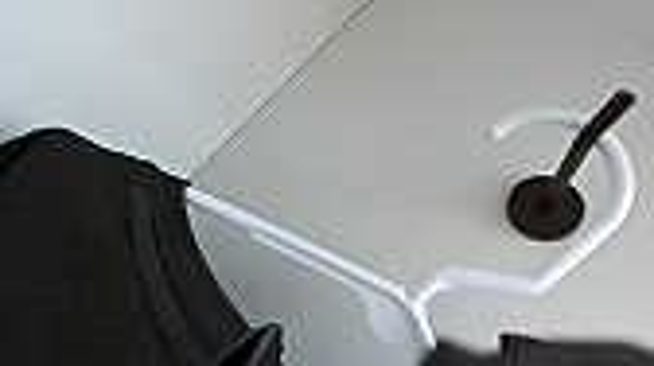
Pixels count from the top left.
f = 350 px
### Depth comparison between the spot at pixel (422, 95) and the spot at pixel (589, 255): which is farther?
spot at pixel (422, 95)

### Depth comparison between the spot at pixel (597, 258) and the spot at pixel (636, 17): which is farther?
spot at pixel (636, 17)

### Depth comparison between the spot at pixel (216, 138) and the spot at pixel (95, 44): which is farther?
spot at pixel (216, 138)

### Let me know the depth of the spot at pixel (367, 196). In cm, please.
32.6

